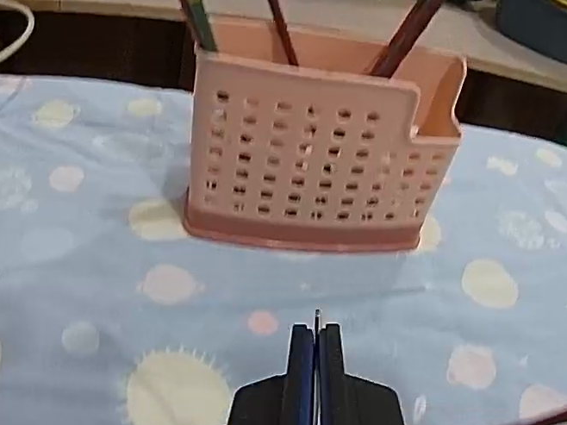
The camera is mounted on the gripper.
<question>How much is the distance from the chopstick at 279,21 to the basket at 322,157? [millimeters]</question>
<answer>96 mm.</answer>
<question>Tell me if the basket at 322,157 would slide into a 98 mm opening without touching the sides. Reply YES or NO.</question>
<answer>NO.</answer>
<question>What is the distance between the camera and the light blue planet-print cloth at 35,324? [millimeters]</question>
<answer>294 mm.</answer>
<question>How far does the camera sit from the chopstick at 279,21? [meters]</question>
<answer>0.339 m.</answer>
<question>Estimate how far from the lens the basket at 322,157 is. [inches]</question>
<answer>13.5 in.</answer>
